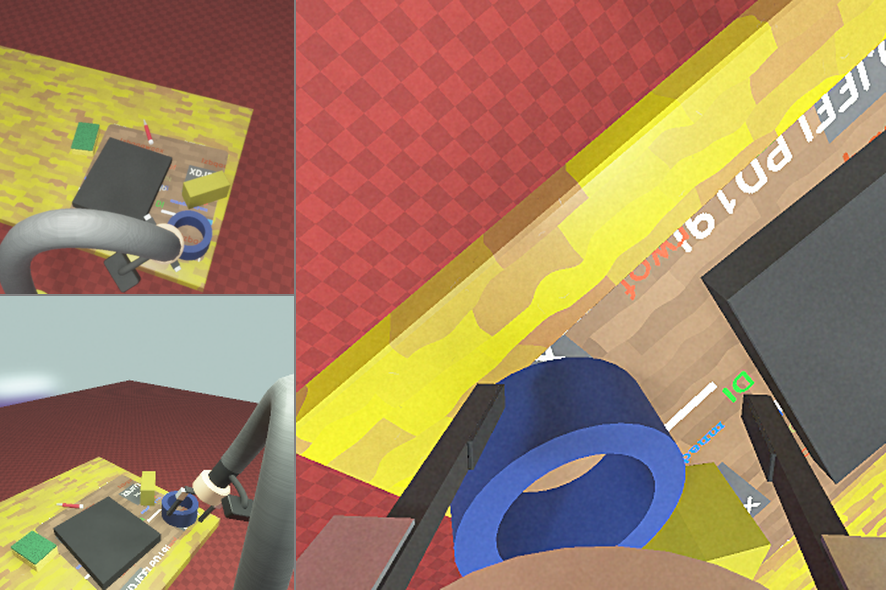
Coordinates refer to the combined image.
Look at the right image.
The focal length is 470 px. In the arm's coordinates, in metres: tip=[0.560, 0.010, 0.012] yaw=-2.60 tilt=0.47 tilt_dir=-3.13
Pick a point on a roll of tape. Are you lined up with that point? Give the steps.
Roll of tape: at (551, 436)
Spot straight below the gripper: (576, 318)
Offset right in the picture ≈ -0.025 m
Offset up in the picture ≈ -0.022 m
Picture right, in the arm's axes = (cos(yaw), sin(yaw)) = (cos(-2.60), sin(-2.60)) = (-0.857, -0.516)
Picture up, in the arm's axes = (-sin(yaw), cos(yaw)) = (0.516, -0.857)
Move = offset right × picture right + offset up × picture up = -0.025 × (-0.857, -0.516) + (-0.022) × (0.516, -0.857) = (0.010, 0.032) m
New position = tip + move = (0.560, 0.010) + (0.010, 0.032) = (0.570, 0.042) m
Distance to move = √(0.010² + 0.032²) = 0.034 m
Lined up (within 0.02 m)? 0.034 ≥ 0.02, so no
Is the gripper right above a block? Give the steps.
Block: at (712, 525)
Spot straight below the gripper: (576, 318)
Offset right in the picture ≈ 0.066 m
Offset up in the picture ≈ -0.131 m
Picture right, in the arm's axes = (cos(yaw), sin(yaw)) = (cos(-2.60), sin(-2.60)) = (-0.857, -0.516)
Picture up, in the arm's axes = (-sin(yaw), cos(yaw)) = (0.516, -0.857)
Move = offset right × picture right + offset up × picture up = 0.066 × (-0.857, -0.516) + (-0.131) × (0.516, -0.857) = (-0.124, 0.078) m
New position = tip + move = (0.560, 0.010) + (-0.124, 0.078) = (0.436, 0.088) m
Distance to move = √((-0.124)² + 0.078²) = 0.146 m
Lined up (within 0.02 m)? 0.146 ≥ 0.02, so no
